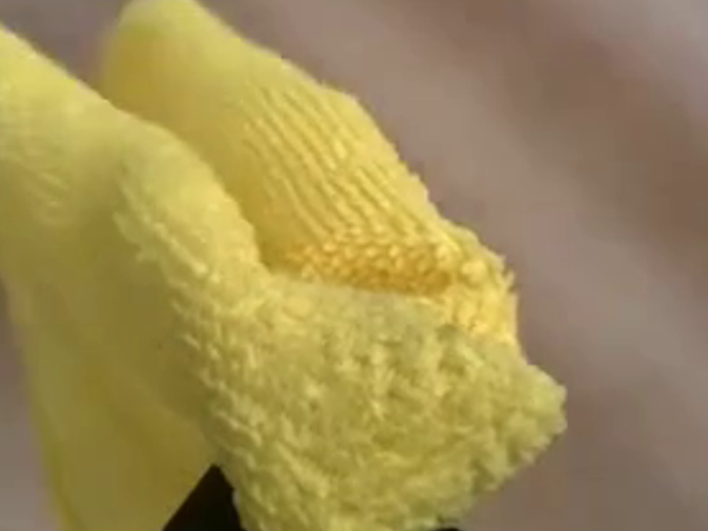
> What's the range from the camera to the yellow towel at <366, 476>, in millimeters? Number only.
78
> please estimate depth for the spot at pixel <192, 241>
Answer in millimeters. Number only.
91
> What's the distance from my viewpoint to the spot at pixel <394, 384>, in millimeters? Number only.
81
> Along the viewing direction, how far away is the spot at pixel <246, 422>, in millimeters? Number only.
80
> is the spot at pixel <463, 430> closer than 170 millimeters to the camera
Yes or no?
Yes.
